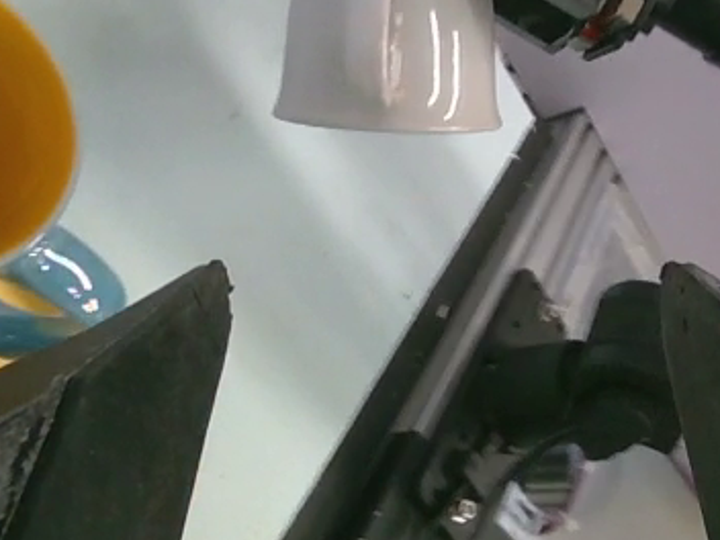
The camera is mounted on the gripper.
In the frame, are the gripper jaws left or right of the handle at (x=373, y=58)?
right

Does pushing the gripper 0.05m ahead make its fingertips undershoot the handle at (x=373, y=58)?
yes

